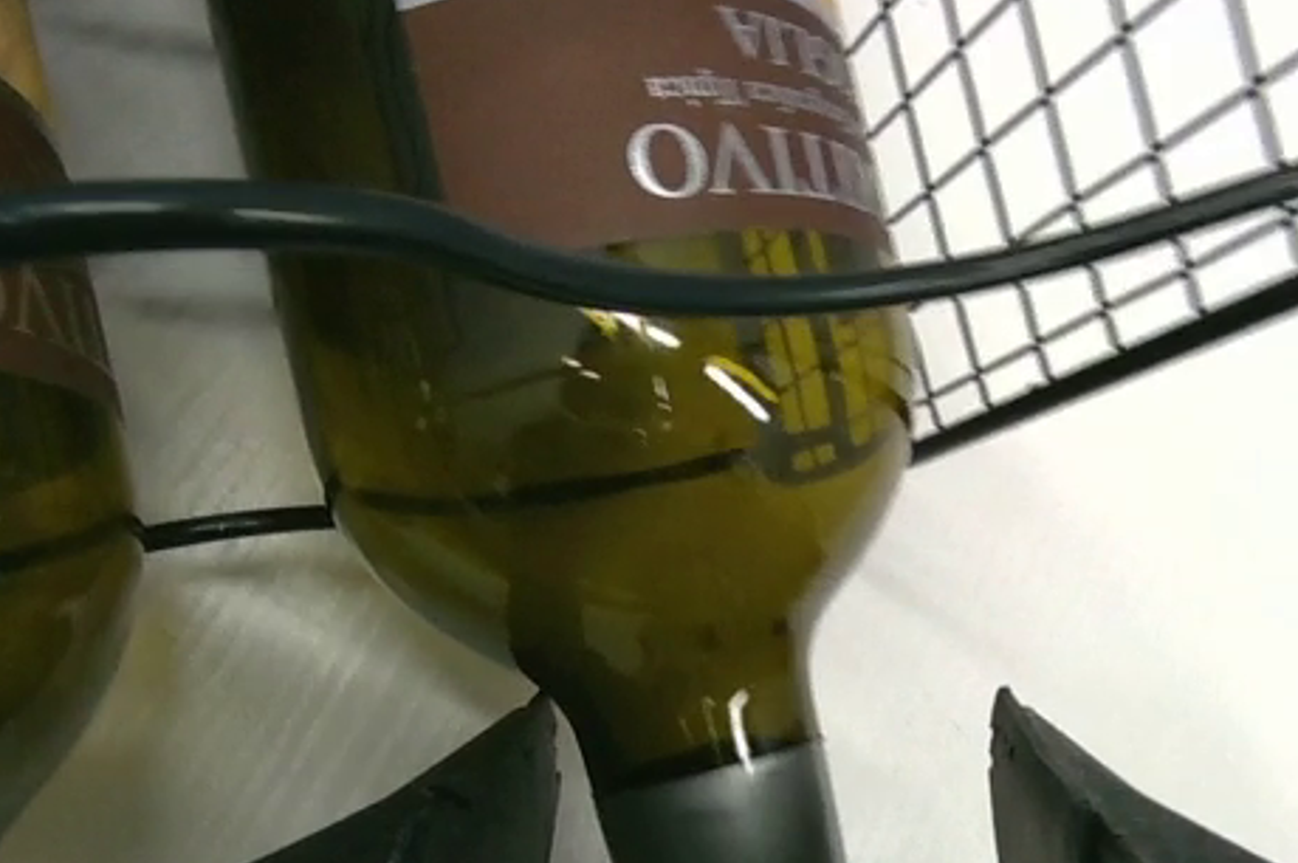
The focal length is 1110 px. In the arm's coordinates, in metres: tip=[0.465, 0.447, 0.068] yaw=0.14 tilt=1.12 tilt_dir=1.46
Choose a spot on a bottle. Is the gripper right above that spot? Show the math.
Bottle: at (23, 528)
Where the gripper would land: (772, 736)
Error right in the picture ≈ -0.081 m
Error up in the picture ≈ 0.013 m
Picture right, in the arm's axes = (cos(yaw), sin(yaw)) = (cos(0.14), sin(0.14)) = (0.990, 0.140)
Picture up, in the arm's axes = (-sin(yaw), cos(yaw)) = (-0.140, 0.990)
Move = error right * picture right + error up * picture up = -0.081 * (0.990, 0.140) + 0.013 * (-0.140, 0.990) = (-0.082, 0.002) m
New position = tip + move = (0.465, 0.447) + (-0.082, 0.002) = (0.383, 0.449) m
Distance to move = sqrt((-0.082)^2 + 0.002^2) = 0.082 m
Lined up (within 0.02 m)? 0.082 >= 0.02, so no
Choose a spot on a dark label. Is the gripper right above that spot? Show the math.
Dark label: at (613, 105)
Where the gripper would land: (772, 736)
Error right in the picture ≈ -0.036 m
Error up in the picture ≈ 0.060 m
Picture right, in the arm's axes = (cos(yaw), sin(yaw)) = (cos(0.14), sin(0.14)) = (0.990, 0.140)
Picture up, in the arm's axes = (-sin(yaw), cos(yaw)) = (-0.140, 0.990)
Move = error right * picture right + error up * picture up = -0.036 * (0.990, 0.140) + 0.060 * (-0.140, 0.990) = (-0.044, 0.054) m
New position = tip + move = (0.465, 0.447) + (-0.044, 0.054) = (0.421, 0.501) m
Distance to move = sqrt((-0.044)^2 + 0.054^2) = 0.070 m
Lined up (within 0.02 m)? 0.070 >= 0.02, so no
